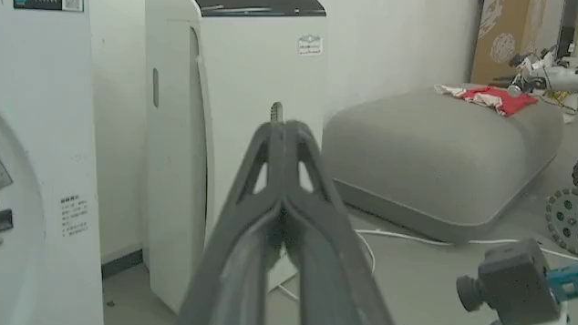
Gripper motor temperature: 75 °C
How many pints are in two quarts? There are four pints in two quarts.
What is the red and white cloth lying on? The large, soft-looking seat
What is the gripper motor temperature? 75 °C
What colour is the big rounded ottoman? Grey
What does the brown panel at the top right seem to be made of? Cardboard
What's the z-distance of the spot at pixel (491, 218) from the camera, in mm? Format: JSON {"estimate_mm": 1457}
How far is it from the grey cushion located at (440, 157) over to the spot at pixel (491, 218), in mm? Format: JSON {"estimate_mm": 277}
The grey cushion located at (440, 157) closer than 1000 millimeters to the lens? Format: JSON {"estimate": false}
